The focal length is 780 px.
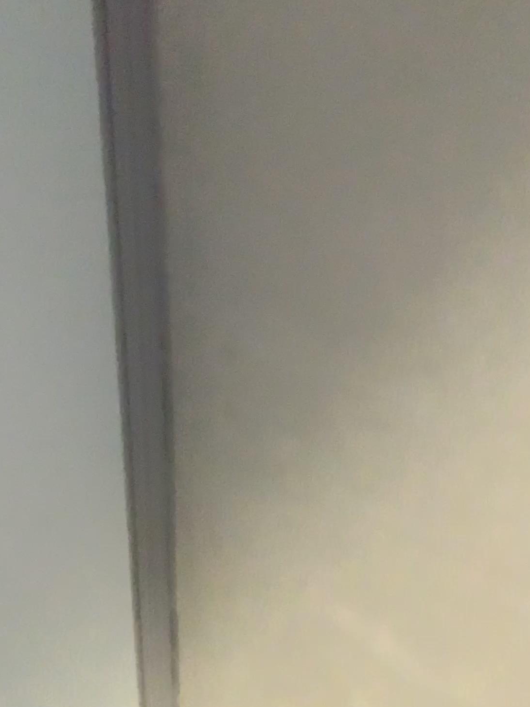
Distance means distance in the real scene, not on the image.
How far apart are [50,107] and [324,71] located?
0.53 ft

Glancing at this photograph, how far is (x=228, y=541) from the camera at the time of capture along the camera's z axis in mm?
649

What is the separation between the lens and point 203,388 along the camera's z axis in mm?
615

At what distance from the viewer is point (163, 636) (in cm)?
71

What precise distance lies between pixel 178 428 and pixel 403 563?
0.21 m

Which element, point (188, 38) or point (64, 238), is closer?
point (64, 238)

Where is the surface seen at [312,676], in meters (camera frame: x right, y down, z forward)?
(0.04, 0.27, 0.65)

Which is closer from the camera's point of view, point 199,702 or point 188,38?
point 188,38

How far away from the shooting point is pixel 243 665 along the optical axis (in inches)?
27.4

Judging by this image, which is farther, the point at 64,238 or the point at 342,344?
the point at 342,344

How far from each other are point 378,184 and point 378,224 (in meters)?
0.02

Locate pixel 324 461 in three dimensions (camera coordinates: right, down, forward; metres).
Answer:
(0.04, 0.08, 0.57)

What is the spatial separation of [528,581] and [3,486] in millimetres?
330

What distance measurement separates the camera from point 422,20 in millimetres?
419

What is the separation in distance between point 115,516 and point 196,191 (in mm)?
254

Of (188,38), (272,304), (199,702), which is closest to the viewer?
(188,38)

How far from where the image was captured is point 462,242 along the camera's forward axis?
0.45 meters

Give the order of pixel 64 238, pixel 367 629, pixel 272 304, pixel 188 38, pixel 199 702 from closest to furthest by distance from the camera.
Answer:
pixel 64 238 → pixel 188 38 → pixel 272 304 → pixel 367 629 → pixel 199 702

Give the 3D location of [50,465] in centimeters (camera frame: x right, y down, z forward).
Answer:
(-14, 7, 50)

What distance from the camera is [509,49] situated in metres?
0.40

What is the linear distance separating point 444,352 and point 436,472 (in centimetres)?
8

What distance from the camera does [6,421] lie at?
1.49 feet

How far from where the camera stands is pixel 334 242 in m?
0.50
